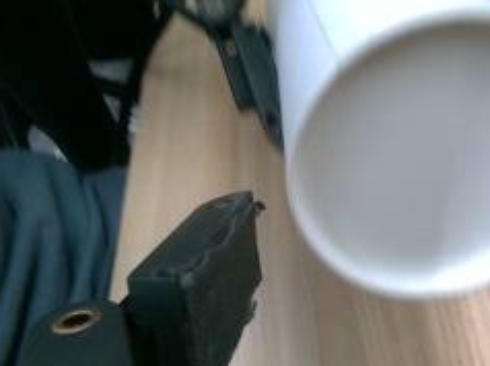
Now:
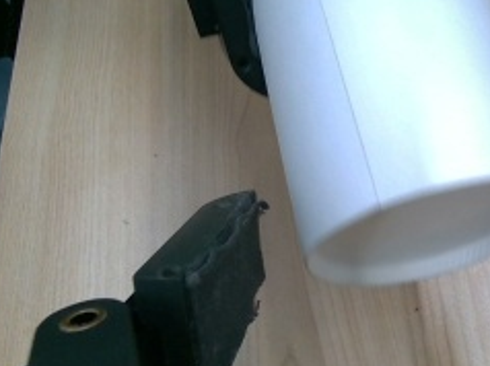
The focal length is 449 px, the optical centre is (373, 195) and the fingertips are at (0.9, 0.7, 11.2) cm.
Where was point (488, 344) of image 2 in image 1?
out of view
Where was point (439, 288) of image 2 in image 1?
[477, 342]
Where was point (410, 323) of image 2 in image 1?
out of view
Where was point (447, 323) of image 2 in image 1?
out of view
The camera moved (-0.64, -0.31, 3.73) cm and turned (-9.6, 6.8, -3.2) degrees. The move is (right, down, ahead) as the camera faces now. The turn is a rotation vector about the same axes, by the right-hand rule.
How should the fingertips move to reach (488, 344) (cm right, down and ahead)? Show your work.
In image 1: out of view, so can't triangulate
Depth by eye ≈ 16.6 cm
Right of the camera = (x − centre x) × depth / focal length = (488 − 373) × 16.6 / 449 = 4.3 cm
Down from the camera = (y − centre y) × depth / focal length = (344 − 195) × 16.6 / 449 = 5.5 cm
From the fingertips = (right, down, depth) − fingertips = (4.3, 5.5, 16.6) − (0.9, 0.7, 11.2) = (3.4, 4.8, 5.4) cm
Between the fingers? no
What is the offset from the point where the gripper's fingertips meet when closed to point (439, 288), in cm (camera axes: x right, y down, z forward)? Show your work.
In image 1: (477, 342)
Lens distortion: small
Without the rotation = (477, 342) rotated by (9.6, -6.8, 3.2) degrees = (413, 264)
Shift in x = 413 − 439 = -26 px
Pixels from centre = 413 − 373 = 40 px
Depth = (focal length × move right − pixels from centre × move ahead) / shift = (449 × (-0.64) − 40 × 3.73) / (-26) = (-287.36 − 149.2) / (-26) = -436.56 / (-26) = 16.8 cm
Right of the camera = (x − centre x) × depth / focal length = (439 − 373) × 16.8 / 449 = 2.5 cm
Down from the camera = (y − centre y) × depth / focal length = (288 − 195) × 16.8 / 449 = 3.5 cm
From the fingertips = (right, down, depth) − fingertips = (2.5, 3.5, 16.8) − (0.9, 0.7, 11.2) = (1.6, 2.8, 5.6) cm
Between the fingers? no
